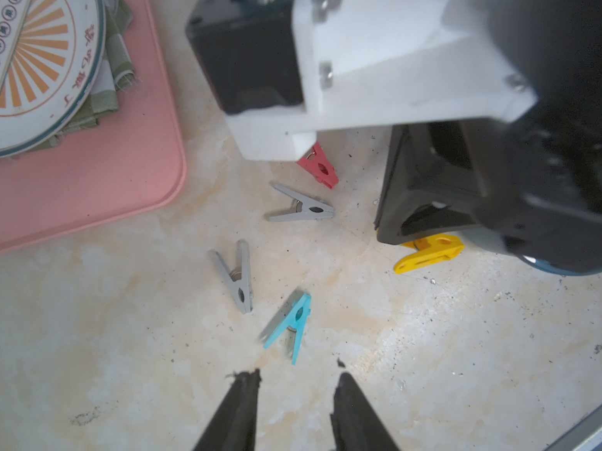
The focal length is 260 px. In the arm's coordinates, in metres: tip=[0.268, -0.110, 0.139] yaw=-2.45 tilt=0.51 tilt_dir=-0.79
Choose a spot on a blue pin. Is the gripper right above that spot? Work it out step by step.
Blue pin: at (294, 321)
Going straight down, the gripper lands at: (293, 303)
Gap right in the picture ≈ 0.001 m
Gap up in the picture ≈ -0.013 m
Picture right, in the arm's axes = (cos(yaw), sin(yaw)) = (cos(-2.45), sin(-2.45)) = (-0.770, -0.638)
Picture up, in the arm's axes = (-sin(yaw), cos(yaw)) = (0.638, -0.770)
Move = gap right * picture right + gap up * picture up = 0.001 * (-0.770, -0.638) + (-0.013) * (0.638, -0.770) = (-0.009, 0.009) m
New position = tip + move = (0.268, -0.110) + (-0.009, 0.009) = (0.259, -0.101) m
Distance to move = sqrt((-0.009)^2 + 0.009^2) = 0.013 m
Lined up (within 0.02 m)? 0.013 < 0.02, so yes
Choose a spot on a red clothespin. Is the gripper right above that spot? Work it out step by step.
Red clothespin: at (314, 161)
Going straight down, the gripper lands at: (293, 303)
Gap right in the picture ≈ 0.019 m
Gap up in the picture ≈ 0.108 m
Picture right, in the arm's axes = (cos(yaw), sin(yaw)) = (cos(-2.45), sin(-2.45)) = (-0.770, -0.638)
Picture up, in the arm's axes = (-sin(yaw), cos(yaw)) = (0.638, -0.770)
Move = gap right * picture right + gap up * picture up = 0.019 * (-0.770, -0.638) + 0.108 * (0.638, -0.770) = (0.054, -0.095) m
New position = tip + move = (0.268, -0.110) + (0.054, -0.095) = (0.322, -0.205) m
Distance to move = sqrt(0.054^2 + (-0.095)^2) = 0.109 m
Lined up (within 0.02 m)? 0.109 >= 0.02, so no
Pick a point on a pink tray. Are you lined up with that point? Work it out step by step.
Pink tray: at (113, 174)
Going straight down, the gripper lands at: (293, 303)
Gap right in the picture ≈ -0.159 m
Gap up in the picture ≈ 0.104 m
Picture right, in the arm's axes = (cos(yaw), sin(yaw)) = (cos(-2.45), sin(-2.45)) = (-0.770, -0.638)
Picture up, in the arm's axes = (-sin(yaw), cos(yaw)) = (0.638, -0.770)
Move = gap right * picture right + gap up * picture up = -0.159 * (-0.770, -0.638) + 0.104 * (0.638, -0.770) = (0.189, 0.021) m
New position = tip + move = (0.268, -0.110) + (0.189, 0.021) = (0.457, -0.089) m
Distance to move = sqrt(0.189^2 + 0.021^2) = 0.190 m
Lined up (within 0.02 m)? 0.190 >= 0.02, so no
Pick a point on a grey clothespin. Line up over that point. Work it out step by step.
Grey clothespin: at (237, 279)
Going straight down, the gripper lands at: (293, 303)
Gap right in the picture ≈ -0.046 m
Gap up in the picture ≈ 0.018 m
Picture right, in the arm's axes = (cos(yaw), sin(yaw)) = (cos(-2.45), sin(-2.45)) = (-0.770, -0.638)
Picture up, in the arm's axes = (-sin(yaw), cos(yaw)) = (0.638, -0.770)
Move = gap right * picture right + gap up * picture up = -0.046 * (-0.770, -0.638) + 0.018 * (0.638, -0.770) = (0.047, 0.015) m
New position = tip + move = (0.268, -0.110) + (0.047, 0.015) = (0.315, -0.095) m
Distance to move = sqrt(0.047^2 + 0.015^2) = 0.049 m
Lined up to begin with (within 0.02 m)? 0.049 >= 0.02, so no
